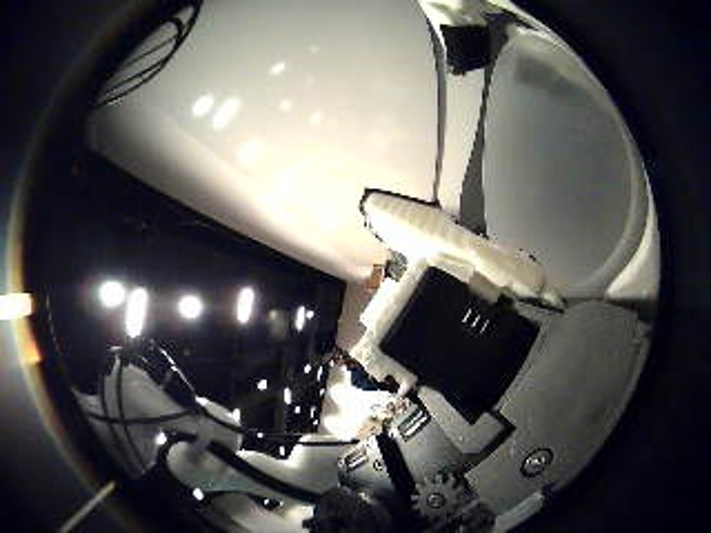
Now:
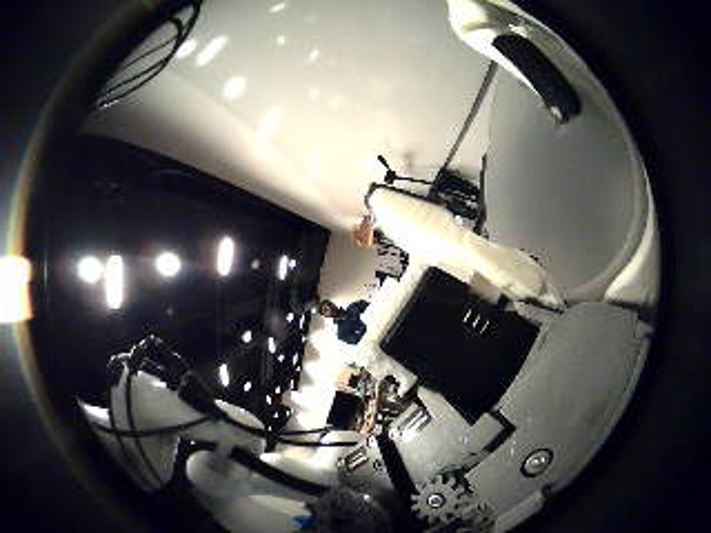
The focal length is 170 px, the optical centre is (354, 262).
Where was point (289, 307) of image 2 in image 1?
[307, 358]
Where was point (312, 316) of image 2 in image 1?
[330, 369]
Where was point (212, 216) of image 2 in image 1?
[233, 267]
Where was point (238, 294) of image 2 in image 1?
[256, 343]
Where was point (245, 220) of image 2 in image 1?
[264, 273]
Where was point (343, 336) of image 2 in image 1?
[356, 381]
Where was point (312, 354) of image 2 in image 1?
[330, 407]
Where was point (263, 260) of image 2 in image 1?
[281, 311]
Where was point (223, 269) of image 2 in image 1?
[242, 318]
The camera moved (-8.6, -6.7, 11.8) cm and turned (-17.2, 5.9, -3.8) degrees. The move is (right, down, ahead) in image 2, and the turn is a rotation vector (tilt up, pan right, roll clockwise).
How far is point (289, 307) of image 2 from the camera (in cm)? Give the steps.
Match in image 1: (307, 358)
Lens distortion: too large to triangulate
Estimated depth: about 547.3 cm
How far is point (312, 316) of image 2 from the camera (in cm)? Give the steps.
Match in image 1: (330, 369)
Lens distortion: too large to triangulate
Estimated depth: about 731.1 cm
